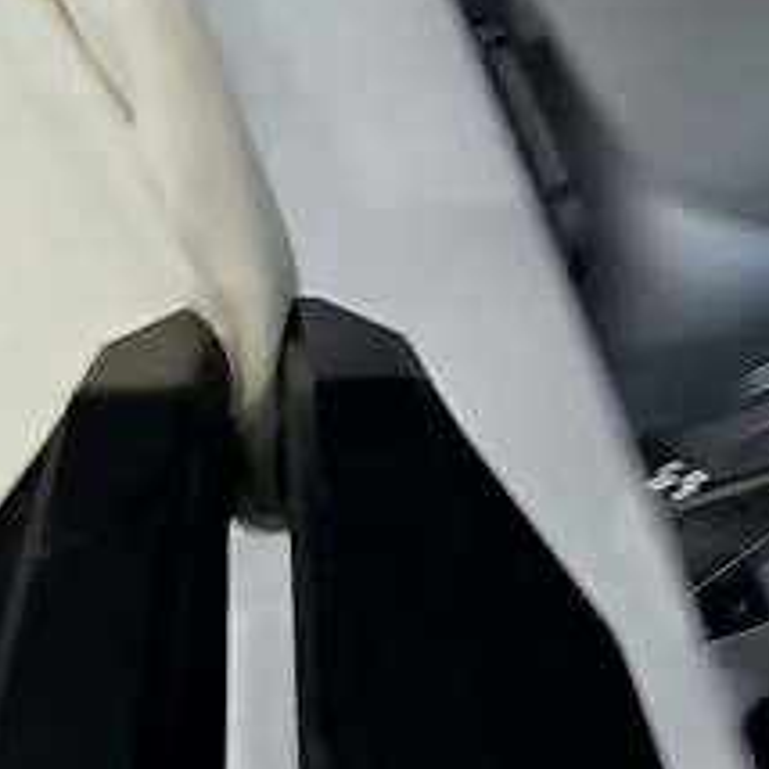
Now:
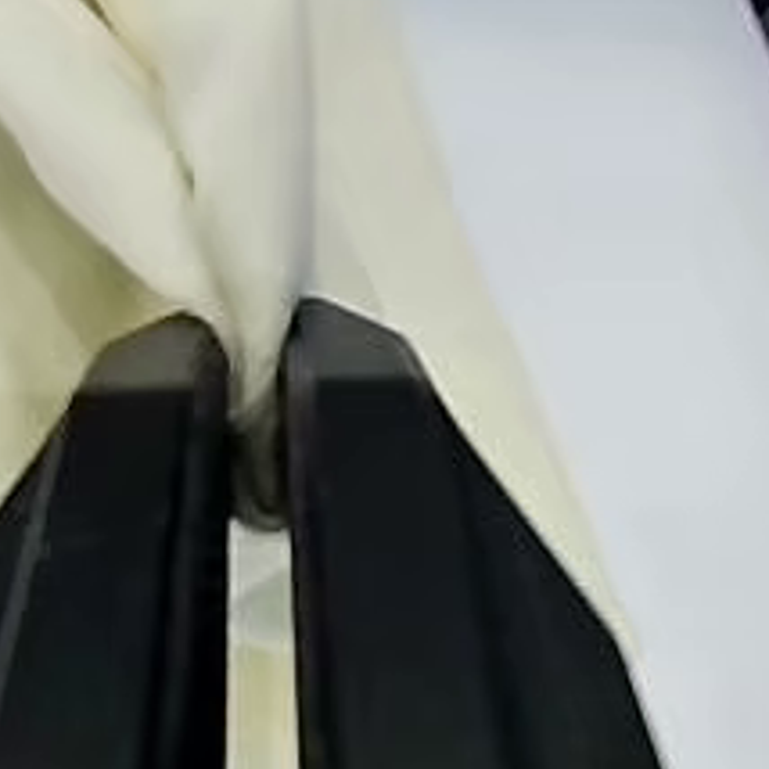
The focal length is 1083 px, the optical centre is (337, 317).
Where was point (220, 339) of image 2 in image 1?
on the gripper
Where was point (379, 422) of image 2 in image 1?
on the gripper
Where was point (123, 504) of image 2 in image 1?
on the gripper
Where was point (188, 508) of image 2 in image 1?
on the gripper
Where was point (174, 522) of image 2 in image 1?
on the gripper
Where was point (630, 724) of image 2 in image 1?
on the gripper
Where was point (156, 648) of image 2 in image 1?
on the gripper
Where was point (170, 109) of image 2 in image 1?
moved
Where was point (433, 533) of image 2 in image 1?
on the gripper
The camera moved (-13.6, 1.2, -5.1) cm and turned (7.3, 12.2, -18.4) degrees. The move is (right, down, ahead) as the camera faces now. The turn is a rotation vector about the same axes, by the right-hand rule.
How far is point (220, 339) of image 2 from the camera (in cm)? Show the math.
Same point in image 1: it moves with the camera, so can't triangulate
Depth by eye ≈ 8.7 cm
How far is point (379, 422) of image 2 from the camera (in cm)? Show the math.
Same point in image 1: it moves with the camera, so can't triangulate
Depth by eye ≈ 7.3 cm
